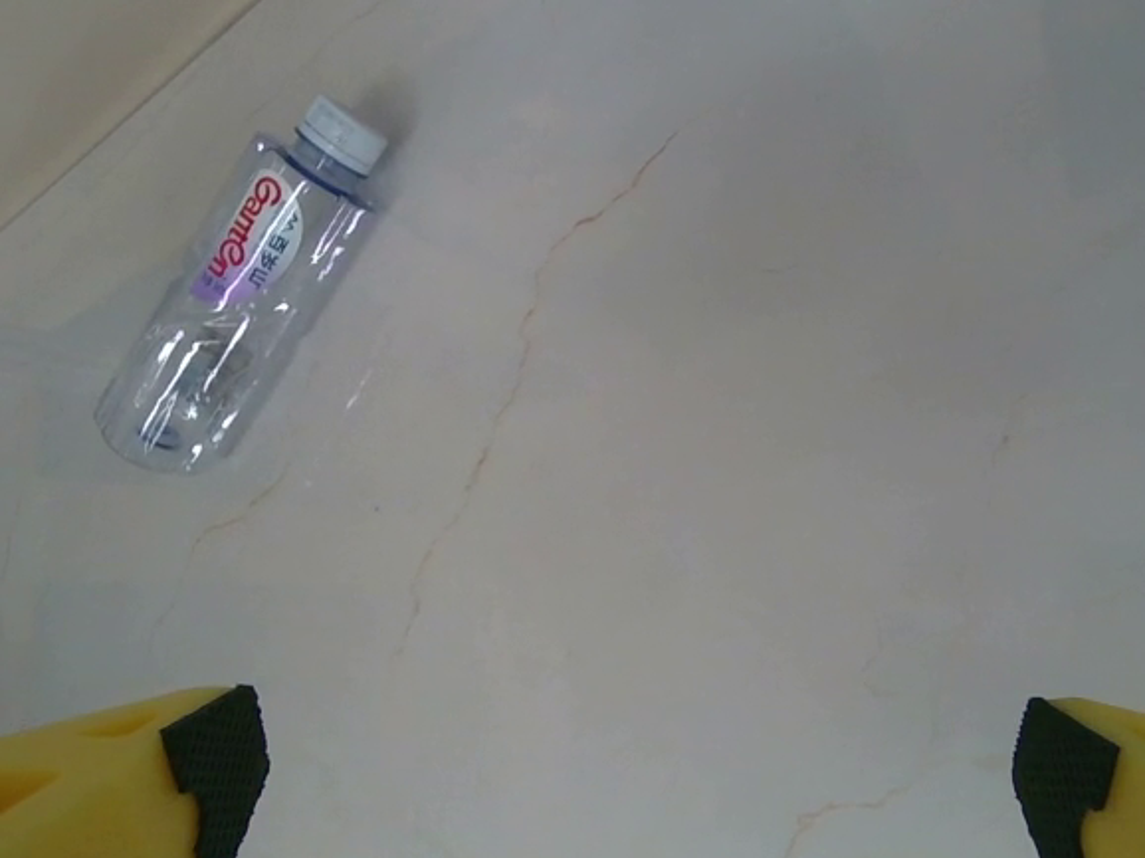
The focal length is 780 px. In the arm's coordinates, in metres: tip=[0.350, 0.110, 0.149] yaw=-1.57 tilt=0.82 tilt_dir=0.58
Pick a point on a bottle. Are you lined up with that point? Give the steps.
Bottle: at (238, 296)
Where the gripper would land, going straight down: (895, 662)
Offset right in the image ≈ -0.249 m
Offset up in the image ≈ 0.140 m
Image right, in the arm's axes = (cos(yaw), sin(yaw)) = (cos(-1.57), sin(-1.57)) = (0.001, -1.000)
Image up, in the arm's axes = (-sin(yaw), cos(yaw)) = (1.000, 0.001)
Move = offset right × image right + offset up × image up = -0.249 × (0.001, -1.000) + 0.140 × (1.000, 0.001) = (0.140, 0.249) m
Target = tip + move = (0.350, 0.110) + (0.140, 0.249) = (0.490, 0.359) m
Distance to move = √(0.140² + 0.249²) = 0.286 m
Lined up (within 0.02 m)? 0.286 ≥ 0.02, so no
